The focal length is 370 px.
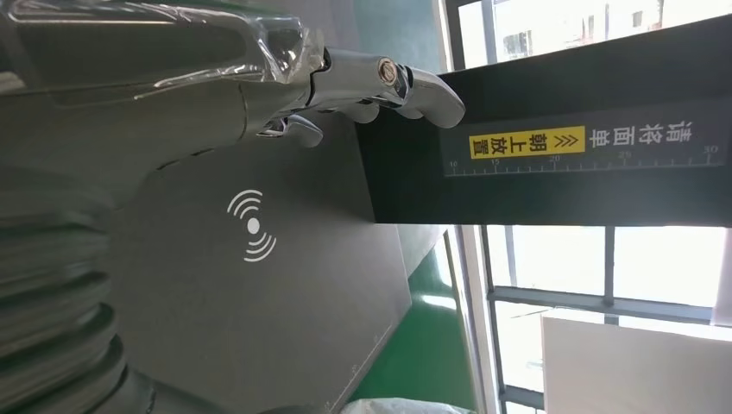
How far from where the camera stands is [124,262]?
191mm

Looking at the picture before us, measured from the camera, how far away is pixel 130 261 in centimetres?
19.4
